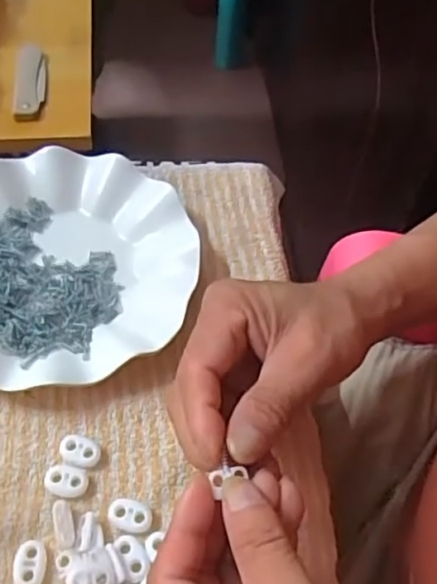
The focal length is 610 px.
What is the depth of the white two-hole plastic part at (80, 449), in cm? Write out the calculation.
Edge pixels: (58, 451), (101, 451)
Real size ≈ 2.3 cm
Size in the image = 101 − 58 = 43 px
Distance from the camera = focal length × real size ÷ size in the image = 610 × 2.3 ÷ 43 = 32.6 cm
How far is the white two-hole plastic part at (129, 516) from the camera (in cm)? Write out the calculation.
Edge pixels: (107, 516), (152, 516)
Real size ≈ 2.3 cm
Size in the image = 152 − 107 = 45 px
Distance from the camera = focal length × real size ÷ size in the image = 610 × 2.3 ÷ 45 = 31.2 cm
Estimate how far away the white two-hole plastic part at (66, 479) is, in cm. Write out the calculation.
Edge pixels: (44, 481), (89, 481)
Real size ≈ 2.4 cm
Size in the image = 89 − 44 = 45 px
Distance from the camera = focal length × real size ÷ size in the image = 610 × 2.4 ÷ 45 = 32.5 cm
